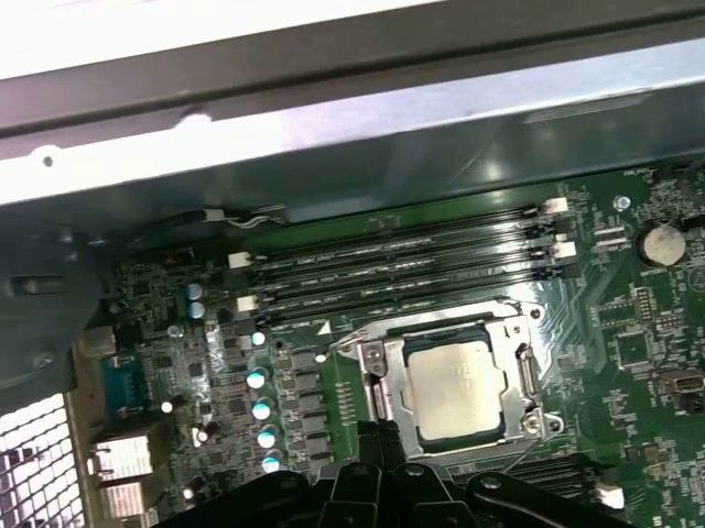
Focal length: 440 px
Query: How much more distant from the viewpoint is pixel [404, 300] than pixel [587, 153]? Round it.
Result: 0.04 m
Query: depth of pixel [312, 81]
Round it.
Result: 0.07 m
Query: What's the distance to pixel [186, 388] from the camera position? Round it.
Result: 0.21 m
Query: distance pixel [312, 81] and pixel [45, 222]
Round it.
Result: 0.11 m
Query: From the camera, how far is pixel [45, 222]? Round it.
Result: 0.13 m
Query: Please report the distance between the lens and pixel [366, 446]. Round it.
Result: 0.13 m
